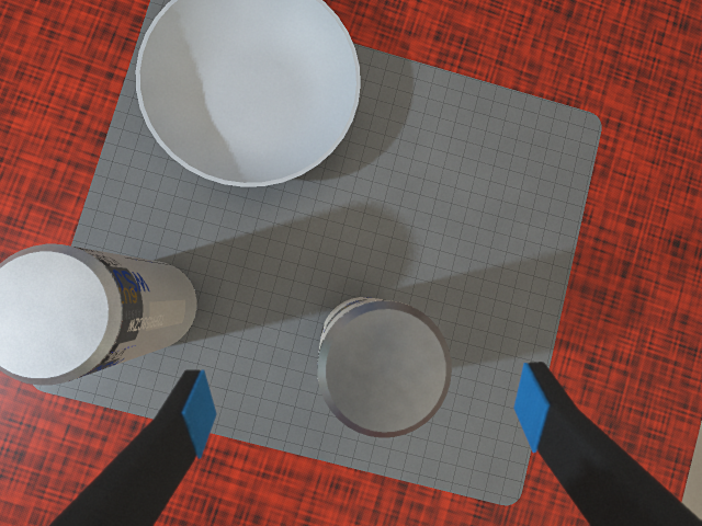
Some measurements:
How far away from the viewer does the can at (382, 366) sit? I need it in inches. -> 7.7
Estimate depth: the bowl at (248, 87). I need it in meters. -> 0.321
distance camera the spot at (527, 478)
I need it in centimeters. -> 31.9
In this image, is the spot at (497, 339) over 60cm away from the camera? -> No
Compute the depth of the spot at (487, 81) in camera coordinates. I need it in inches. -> 13.3
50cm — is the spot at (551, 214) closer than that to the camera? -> Yes
